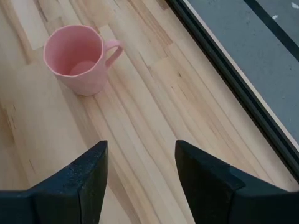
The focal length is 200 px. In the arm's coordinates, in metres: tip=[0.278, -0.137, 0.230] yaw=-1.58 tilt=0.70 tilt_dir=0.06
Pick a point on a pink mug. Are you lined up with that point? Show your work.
Pink mug: at (77, 59)
Where the gripper would land if lowered vertically: (138, 172)
Offset right in the picture ≈ -0.110 m
Offset up in the picture ≈ 0.198 m
Picture right, in the arm's axes = (cos(yaw), sin(yaw)) = (cos(-1.58), sin(-1.58)) = (-0.009, -1.000)
Picture up, in the arm's axes = (-sin(yaw), cos(yaw)) = (1.000, -0.009)
Move = offset right * picture right + offset up * picture up = -0.110 * (-0.009, -1.000) + 0.198 * (1.000, -0.009) = (0.199, 0.108) m
New position = tip + move = (0.278, -0.137) + (0.199, 0.108) = (0.477, -0.029) m
Length of the move = sqrt(0.199^2 + 0.108^2) = 0.226 m
Lined up (within 0.02 m)? 0.226 >= 0.02, so no
